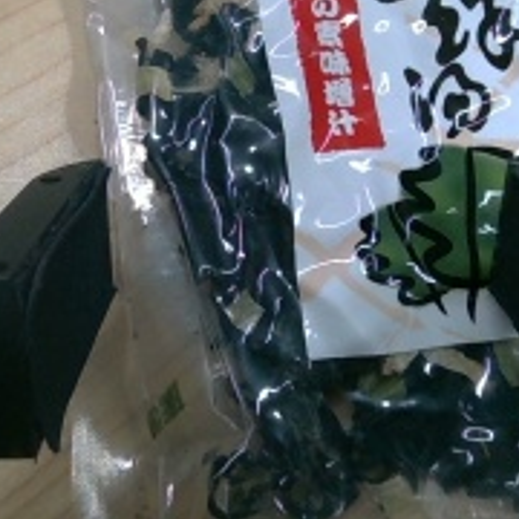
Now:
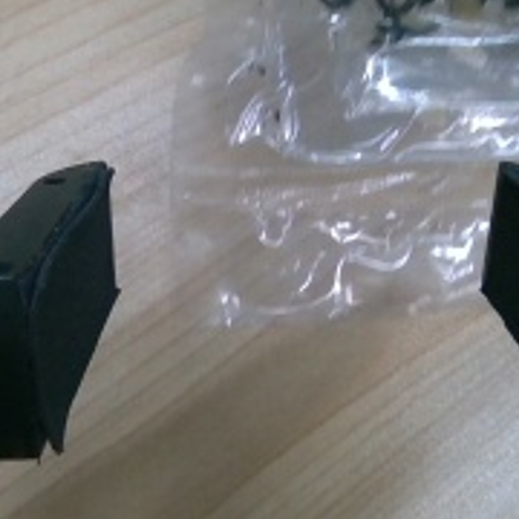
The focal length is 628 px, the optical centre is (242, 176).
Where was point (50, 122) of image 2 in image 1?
[4, 173]
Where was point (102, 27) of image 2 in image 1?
[59, 55]
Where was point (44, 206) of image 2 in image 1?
on the gripper
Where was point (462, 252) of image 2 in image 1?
hidden
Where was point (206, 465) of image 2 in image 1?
out of view
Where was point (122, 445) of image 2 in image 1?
out of view
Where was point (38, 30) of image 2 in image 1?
out of view
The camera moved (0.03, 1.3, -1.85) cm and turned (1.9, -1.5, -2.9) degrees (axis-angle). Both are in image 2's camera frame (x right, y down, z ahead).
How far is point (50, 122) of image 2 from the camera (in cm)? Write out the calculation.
In image 1: (4, 173)
Lens distortion: small
Without the rotation = (4, 173) rotated by (-1.9, 1.5, 2.9) degrees = (23, 182)
Shift in y = 182 - 122 = 60 px
Pixels from centre = 182 - 176 = 6 px
Depth = (focal length · move down - pixels from centre · move ahead) / shift = (628 · 1.3 - 6 · (-1.85)) / 60 = (816.4 - (-11.1)) / 60 = 827.5 / 60 = 13.8 cm
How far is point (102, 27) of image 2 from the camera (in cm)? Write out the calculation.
In image 1: (59, 55)
Lens distortion: small
Without the rotation = (59, 55) rotated by (-1.9, 1.5, 2.9) degrees = (83, 69)
Shift in y = 69 - 27 = 42 px
Pixels from centre = 69 - 176 = -107 px
Depth = (focal length · move down - pixels from centre · move ahead) / shift = (628 · 1.3 - (-107) · (-1.85)) / 42 = (816.4 - 197.95) / 42 = 618.45 / 42 = 14.7 cm
